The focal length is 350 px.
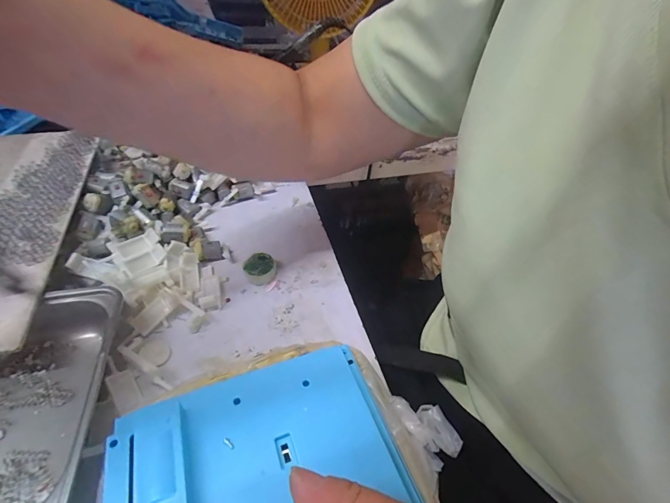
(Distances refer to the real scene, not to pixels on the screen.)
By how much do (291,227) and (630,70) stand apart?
335 mm

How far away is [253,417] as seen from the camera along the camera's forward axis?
21.2 centimetres

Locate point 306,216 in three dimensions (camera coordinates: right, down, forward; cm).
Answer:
(-3.6, -4.4, 44.4)

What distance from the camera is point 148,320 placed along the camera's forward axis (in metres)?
0.314

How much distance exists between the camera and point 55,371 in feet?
0.921

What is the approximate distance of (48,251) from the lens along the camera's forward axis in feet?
1.013

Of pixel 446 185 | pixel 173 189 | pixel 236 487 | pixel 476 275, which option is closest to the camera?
pixel 236 487

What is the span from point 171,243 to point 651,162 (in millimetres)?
372

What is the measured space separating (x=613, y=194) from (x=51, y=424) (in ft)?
1.252

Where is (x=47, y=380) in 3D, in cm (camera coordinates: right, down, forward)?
(-22.7, 10.2, 27.4)

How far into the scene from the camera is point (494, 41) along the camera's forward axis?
194mm

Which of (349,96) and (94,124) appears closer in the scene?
(94,124)

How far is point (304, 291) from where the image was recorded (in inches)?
14.21

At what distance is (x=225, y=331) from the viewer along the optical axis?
12.65 inches

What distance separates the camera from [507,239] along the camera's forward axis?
20.3 cm

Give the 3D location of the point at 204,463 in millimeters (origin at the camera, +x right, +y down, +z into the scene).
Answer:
(-72, 117, 193)

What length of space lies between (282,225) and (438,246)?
0.473 meters

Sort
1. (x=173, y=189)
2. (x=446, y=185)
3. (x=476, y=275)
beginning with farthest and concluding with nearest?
(x=446, y=185) > (x=173, y=189) > (x=476, y=275)

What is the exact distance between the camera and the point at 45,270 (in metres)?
0.297

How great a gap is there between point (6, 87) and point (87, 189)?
9.97 inches

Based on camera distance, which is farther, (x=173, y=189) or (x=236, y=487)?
(x=173, y=189)

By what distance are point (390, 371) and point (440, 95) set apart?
26.1 cm

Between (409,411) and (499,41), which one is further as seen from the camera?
(409,411)
